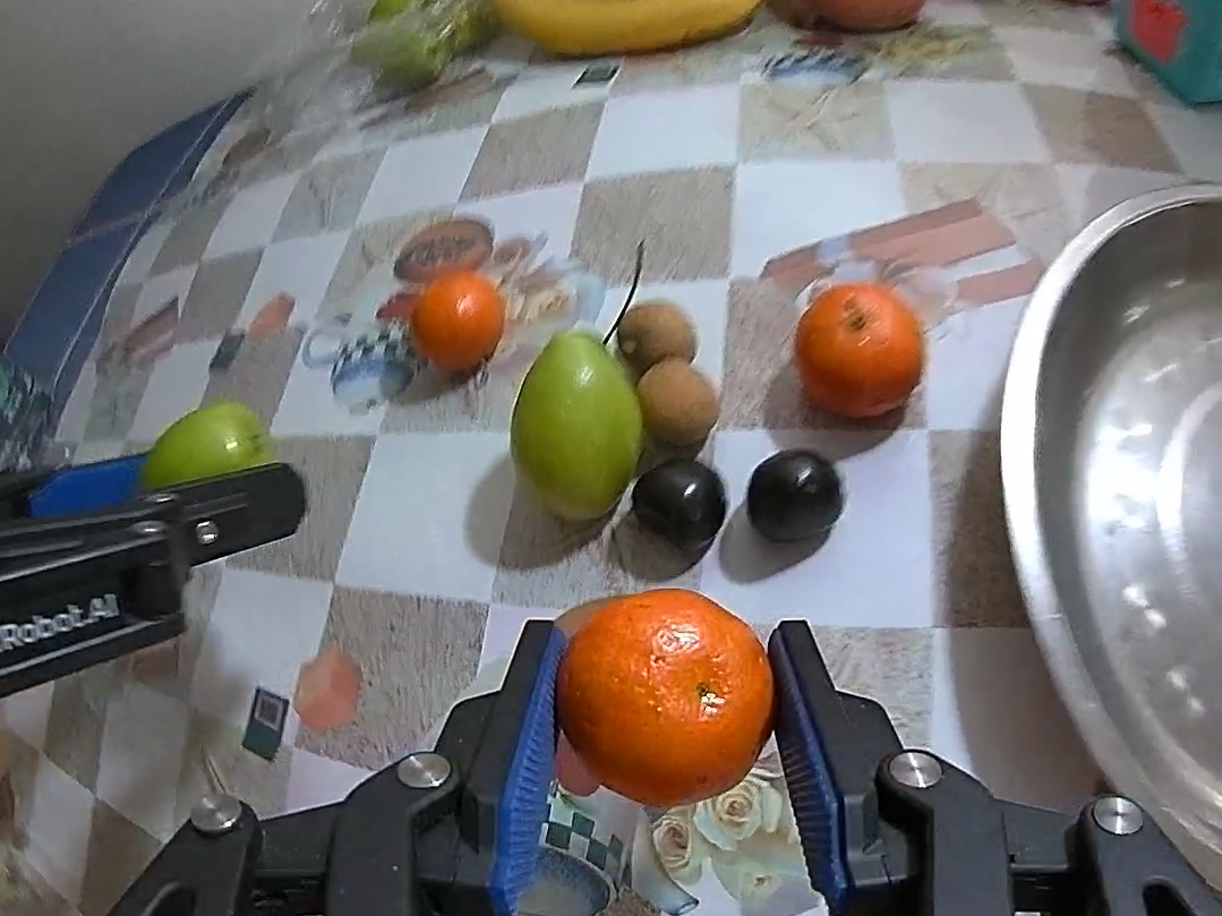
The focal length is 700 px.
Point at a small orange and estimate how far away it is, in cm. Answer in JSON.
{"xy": [665, 687], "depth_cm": 10.1}
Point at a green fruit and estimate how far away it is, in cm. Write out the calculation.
Position in the image: (578, 422)
Endpoints: (555, 512), (601, 343)
Size in the image = sqrt((601 - 555)^2 + (512 - 343)^2) = 175 px
Physical size ≈ 5.0 cm
Depth = focal length * physical size / size in the image = 700 * 5.0 / 175 = 20.0 cm
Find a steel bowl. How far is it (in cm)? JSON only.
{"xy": [1194, 545], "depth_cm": 16.2}
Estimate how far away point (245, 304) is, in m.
0.323
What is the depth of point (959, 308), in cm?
21.6
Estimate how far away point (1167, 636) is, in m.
0.154
